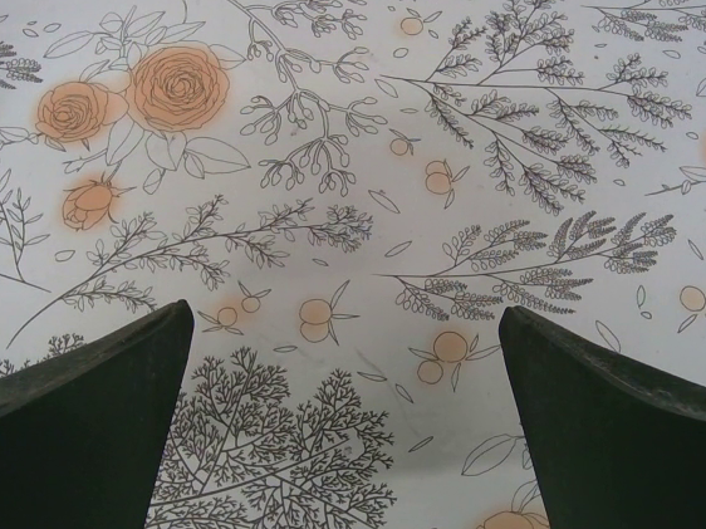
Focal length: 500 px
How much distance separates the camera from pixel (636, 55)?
199 millimeters
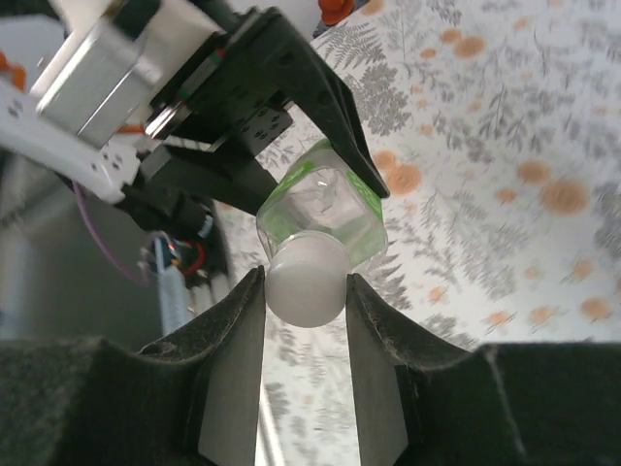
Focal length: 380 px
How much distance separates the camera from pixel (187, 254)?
561 millimeters
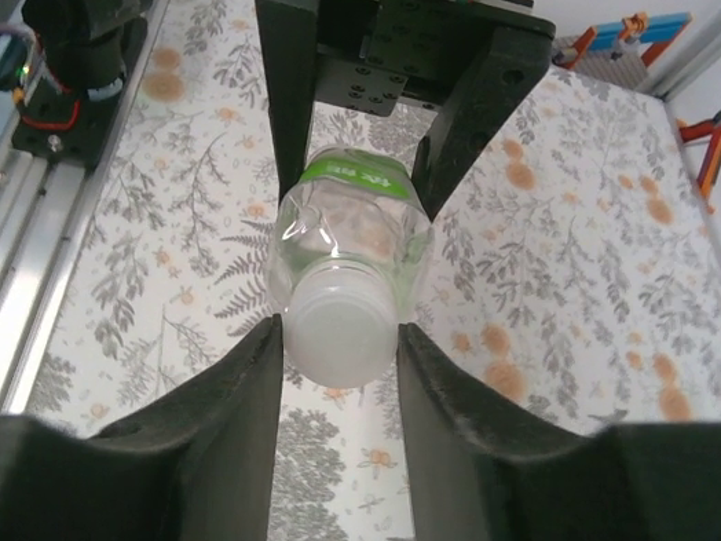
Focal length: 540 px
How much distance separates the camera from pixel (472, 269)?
550 millimeters
